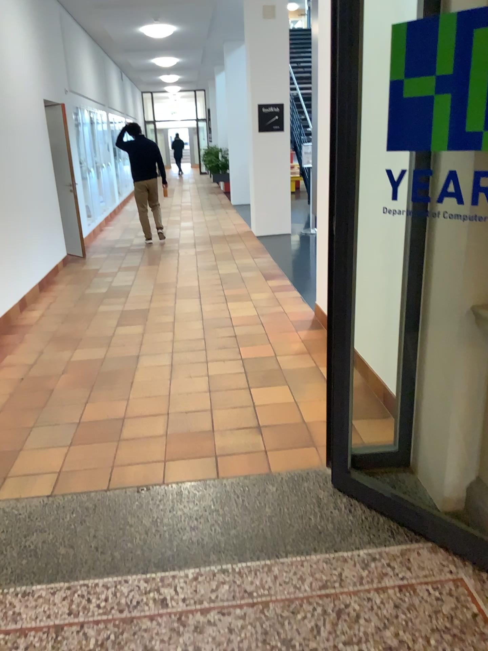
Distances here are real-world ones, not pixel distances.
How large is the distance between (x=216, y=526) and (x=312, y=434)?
0.84 m

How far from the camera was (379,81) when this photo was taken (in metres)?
2.85

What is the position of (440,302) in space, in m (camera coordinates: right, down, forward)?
(0.76, -0.06, 2.09)

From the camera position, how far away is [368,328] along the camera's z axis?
3.38 m

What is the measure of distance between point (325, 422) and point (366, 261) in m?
1.27

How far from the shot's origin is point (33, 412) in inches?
127

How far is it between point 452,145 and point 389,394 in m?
1.85

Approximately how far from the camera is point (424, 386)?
2.35 meters

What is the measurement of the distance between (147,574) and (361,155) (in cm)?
237

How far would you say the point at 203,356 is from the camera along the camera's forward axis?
3967 millimetres

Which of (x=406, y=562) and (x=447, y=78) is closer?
(x=447, y=78)

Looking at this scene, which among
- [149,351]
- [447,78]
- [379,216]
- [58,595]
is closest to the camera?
[447,78]

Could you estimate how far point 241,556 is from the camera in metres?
2.04

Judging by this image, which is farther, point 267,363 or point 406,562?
point 267,363

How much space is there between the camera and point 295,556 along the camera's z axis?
202 cm

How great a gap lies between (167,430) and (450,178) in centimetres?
195

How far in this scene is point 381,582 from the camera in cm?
189

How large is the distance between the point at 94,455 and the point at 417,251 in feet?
6.01

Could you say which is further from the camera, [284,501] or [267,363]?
[267,363]

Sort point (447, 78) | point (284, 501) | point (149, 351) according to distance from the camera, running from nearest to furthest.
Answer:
1. point (447, 78)
2. point (284, 501)
3. point (149, 351)

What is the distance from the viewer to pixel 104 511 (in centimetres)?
232

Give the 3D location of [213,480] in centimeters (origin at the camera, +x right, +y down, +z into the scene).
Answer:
(-14, 75, 250)

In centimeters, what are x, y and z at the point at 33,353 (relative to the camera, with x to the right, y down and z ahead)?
(-162, 27, 419)
